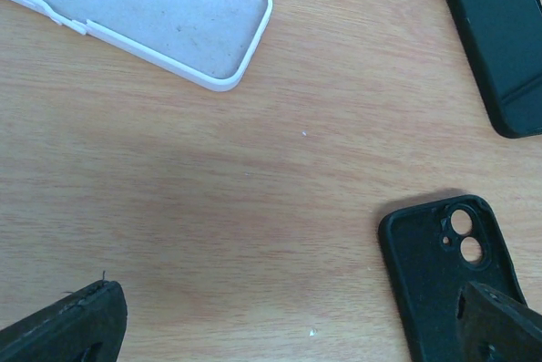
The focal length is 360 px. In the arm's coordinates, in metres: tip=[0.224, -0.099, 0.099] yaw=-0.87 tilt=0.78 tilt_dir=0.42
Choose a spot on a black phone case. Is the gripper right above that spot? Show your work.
Black phone case: at (430, 271)
Going straight down, the gripper lands at: (242, 293)
Gap right in the image ≈ 0.108 m
Gap up in the image ≈ 0.013 m
Image right, in the arm's axes = (cos(yaw), sin(yaw)) = (cos(-0.87), sin(-0.87)) = (0.645, -0.764)
Image up, in the arm's axes = (-sin(yaw), cos(yaw)) = (0.764, 0.645)
Move = gap right × image right + gap up × image up = 0.108 × (0.645, -0.764) + 0.013 × (0.764, 0.645) = (0.080, -0.074) m
Goal = tip + move = (0.224, -0.099) + (0.080, -0.074) = (0.304, -0.173) m
Distance to move = √(0.080² + (-0.074)²) = 0.109 m
Lined up (within 0.02 m)? 0.109 ≥ 0.02, so no
